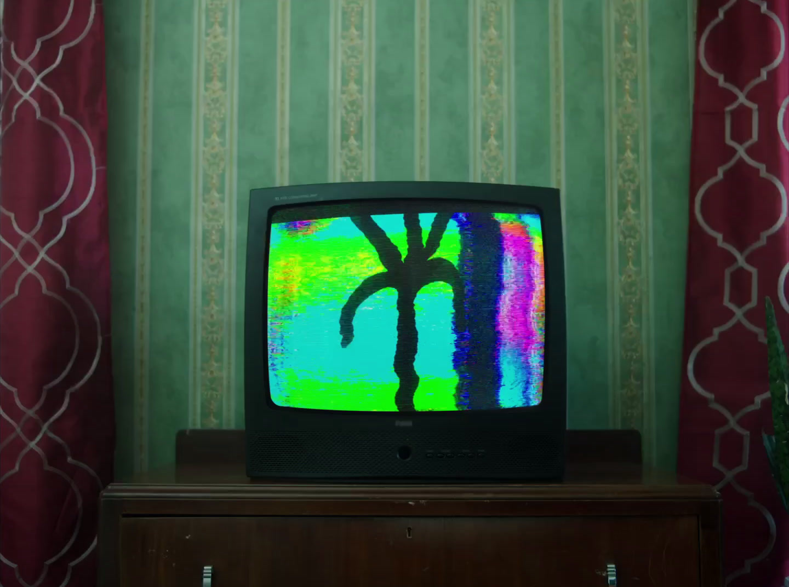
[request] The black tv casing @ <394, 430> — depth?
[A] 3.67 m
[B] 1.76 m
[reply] [B]
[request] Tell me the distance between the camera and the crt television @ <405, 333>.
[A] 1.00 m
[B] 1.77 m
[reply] [B]
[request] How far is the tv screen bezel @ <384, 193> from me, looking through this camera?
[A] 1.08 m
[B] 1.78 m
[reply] [B]
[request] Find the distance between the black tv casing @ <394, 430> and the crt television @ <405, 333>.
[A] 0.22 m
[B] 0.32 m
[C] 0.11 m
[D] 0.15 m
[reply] [D]
